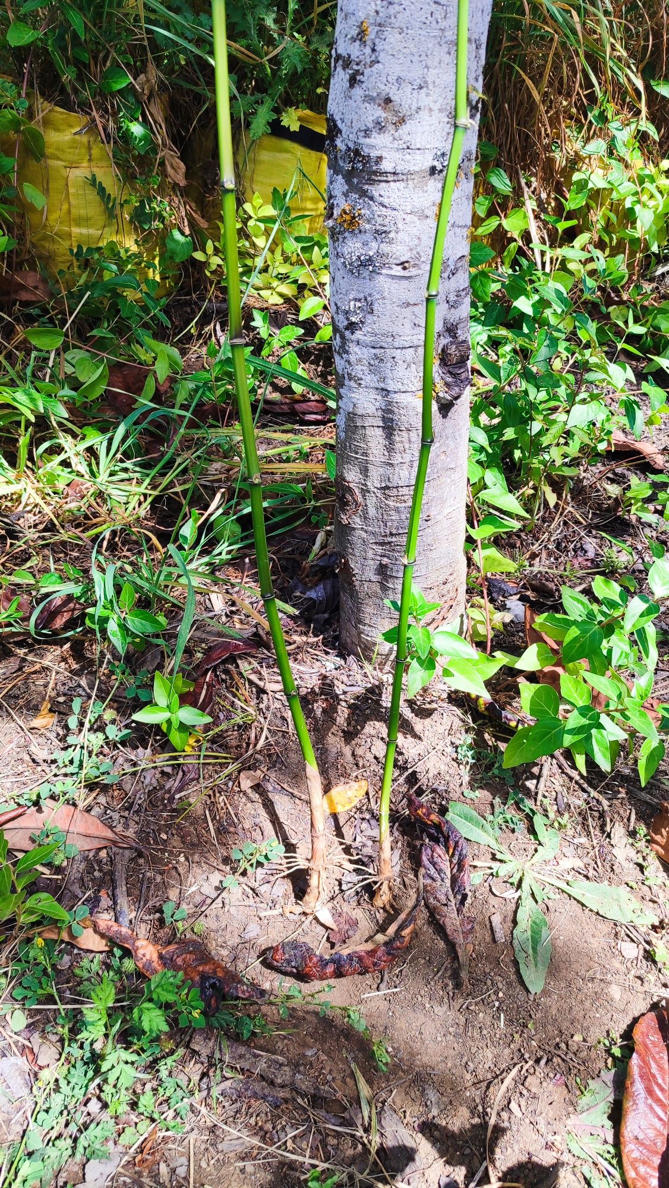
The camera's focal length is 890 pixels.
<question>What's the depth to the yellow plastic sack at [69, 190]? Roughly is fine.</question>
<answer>124 centimeters</answer>
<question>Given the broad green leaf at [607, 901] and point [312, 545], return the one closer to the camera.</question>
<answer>The broad green leaf at [607, 901]</answer>
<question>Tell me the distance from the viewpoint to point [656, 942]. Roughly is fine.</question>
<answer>79 centimeters</answer>
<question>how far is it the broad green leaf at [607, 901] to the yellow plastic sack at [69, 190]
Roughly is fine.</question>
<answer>112 centimeters</answer>
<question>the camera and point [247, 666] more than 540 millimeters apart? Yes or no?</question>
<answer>Yes</answer>
